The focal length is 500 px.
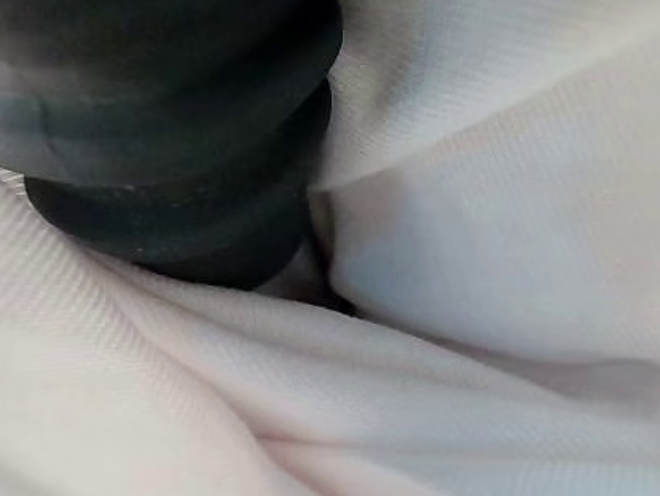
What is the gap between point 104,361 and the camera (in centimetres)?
6.3

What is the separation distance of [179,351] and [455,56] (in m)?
0.050

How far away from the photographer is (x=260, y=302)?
7.1cm

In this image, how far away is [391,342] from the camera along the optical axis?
7.1cm

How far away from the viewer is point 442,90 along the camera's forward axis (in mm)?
62

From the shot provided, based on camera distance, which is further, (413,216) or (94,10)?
(413,216)

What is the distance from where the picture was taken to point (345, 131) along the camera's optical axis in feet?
0.217

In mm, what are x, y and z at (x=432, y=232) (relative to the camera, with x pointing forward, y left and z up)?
(73, -15, 2)

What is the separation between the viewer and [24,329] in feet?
0.208

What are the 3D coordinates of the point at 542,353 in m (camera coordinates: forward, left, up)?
(0.079, -0.035, -0.017)

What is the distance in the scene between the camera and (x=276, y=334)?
0.070 m

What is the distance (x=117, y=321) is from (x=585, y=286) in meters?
0.065

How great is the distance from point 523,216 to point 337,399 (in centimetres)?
3.6

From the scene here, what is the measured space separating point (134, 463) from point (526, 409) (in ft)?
0.181

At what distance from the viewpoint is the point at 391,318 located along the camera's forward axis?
3.27 inches

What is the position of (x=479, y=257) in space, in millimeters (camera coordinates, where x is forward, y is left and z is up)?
(73, -22, -1)

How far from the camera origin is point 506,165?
66mm

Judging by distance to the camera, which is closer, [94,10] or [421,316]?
[94,10]

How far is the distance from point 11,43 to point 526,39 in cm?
5.7
